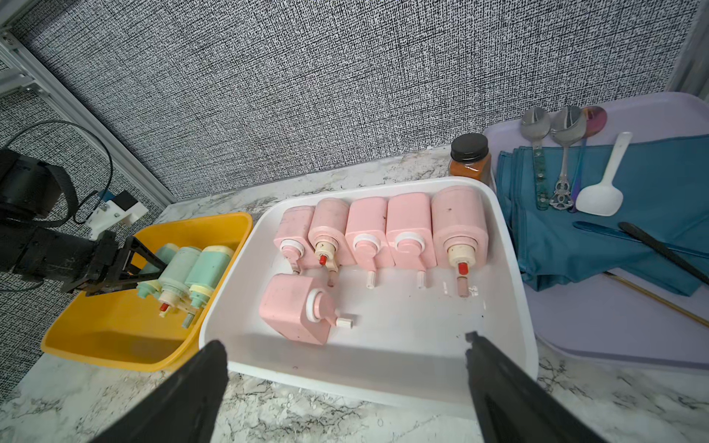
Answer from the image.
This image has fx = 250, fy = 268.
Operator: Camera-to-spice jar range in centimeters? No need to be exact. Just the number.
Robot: 31
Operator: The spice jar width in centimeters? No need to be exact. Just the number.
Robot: 5
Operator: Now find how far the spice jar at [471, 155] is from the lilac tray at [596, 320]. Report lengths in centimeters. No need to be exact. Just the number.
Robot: 20
